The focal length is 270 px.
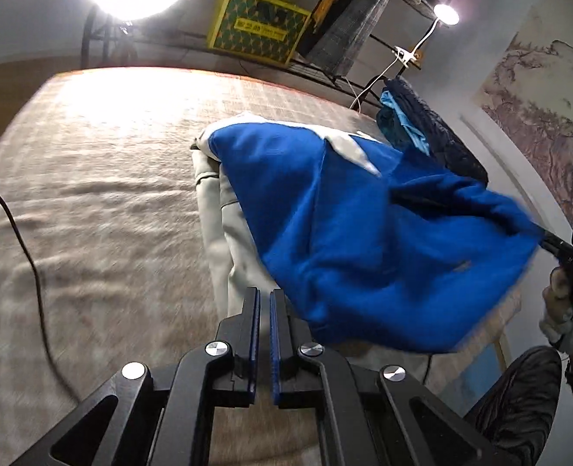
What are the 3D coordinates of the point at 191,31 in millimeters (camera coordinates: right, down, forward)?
(-372, -833, 824)

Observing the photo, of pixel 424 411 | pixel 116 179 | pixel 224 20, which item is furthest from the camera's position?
pixel 224 20

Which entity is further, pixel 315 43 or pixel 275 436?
pixel 315 43

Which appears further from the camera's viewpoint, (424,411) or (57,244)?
(57,244)

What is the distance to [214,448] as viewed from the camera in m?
0.141

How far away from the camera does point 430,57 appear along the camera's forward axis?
1.338m

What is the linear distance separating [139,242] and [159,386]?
0.590ft

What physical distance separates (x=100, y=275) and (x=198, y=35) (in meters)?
1.102

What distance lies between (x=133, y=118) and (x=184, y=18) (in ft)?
2.797

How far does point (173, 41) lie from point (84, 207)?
92.9 cm

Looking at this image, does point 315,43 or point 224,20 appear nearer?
point 224,20

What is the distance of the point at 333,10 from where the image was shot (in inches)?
29.74

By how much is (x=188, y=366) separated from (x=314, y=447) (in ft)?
0.572

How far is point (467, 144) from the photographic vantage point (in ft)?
3.946

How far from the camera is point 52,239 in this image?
17.3 cm

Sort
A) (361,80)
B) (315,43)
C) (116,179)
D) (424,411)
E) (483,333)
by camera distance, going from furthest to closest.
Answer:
1. (361,80)
2. (315,43)
3. (483,333)
4. (116,179)
5. (424,411)

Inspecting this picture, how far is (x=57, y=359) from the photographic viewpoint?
0.415ft

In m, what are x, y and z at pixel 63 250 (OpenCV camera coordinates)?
(-0.192, 0.015, 0.174)

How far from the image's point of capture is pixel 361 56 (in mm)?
1390

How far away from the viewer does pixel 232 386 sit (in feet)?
0.224

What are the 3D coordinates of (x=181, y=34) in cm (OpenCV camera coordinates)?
(-40.5, -81.5, 80.9)

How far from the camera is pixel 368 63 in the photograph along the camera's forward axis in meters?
1.441

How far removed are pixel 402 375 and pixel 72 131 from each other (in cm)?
40.8
